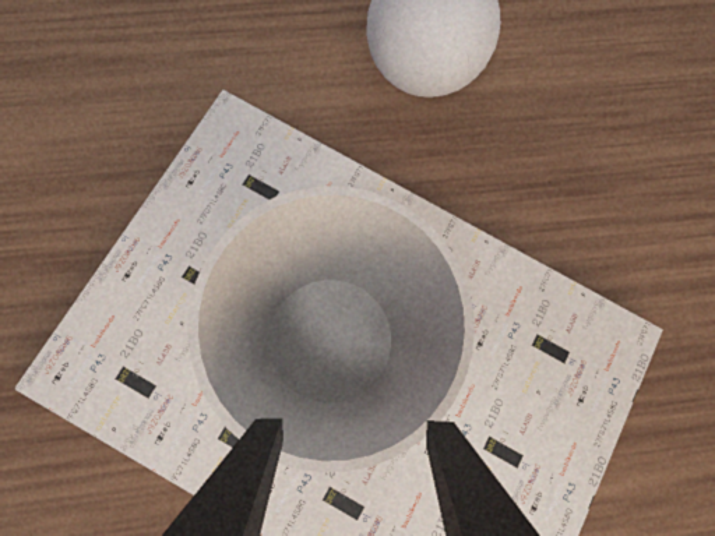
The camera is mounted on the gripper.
Please report the distance between the fingertips and the spot at pixel x=83, y=87. No need to be exact.
Answer:
240mm
Would a 83mm advance of the TCP along its approach vector fall short of the spot at pixel x=229, y=405? Answer yes or no.
Answer:
No
How does the arm need to move the fingertips, in the gripper frame, to reach the ball @ x=432, y=42? No need to be exact.
Answer:
Right: 32mm, up: 109mm, forward: 131mm
Looking at the image, how far left or right of the fingertips is the book @ x=509, y=405? No need to be exact.
Answer:
Right: 69mm
Tell me how far into the scene the cup @ x=331, y=327 sits, measured from the camera. No need to be exact.
Answer:
233mm
How much further along its pointing direction must the tool tip go to reach the level of the book @ x=509, y=405? No need to be exact.
Answer:
112mm
Can you see if the spot at pixel x=229, y=405 is left of the fingertips? Answer yes or no.
Answer:
Yes
tcp to the spot at pixel x=365, y=406 along the approach axis, how far
No need to be exact.
Answer:
84mm
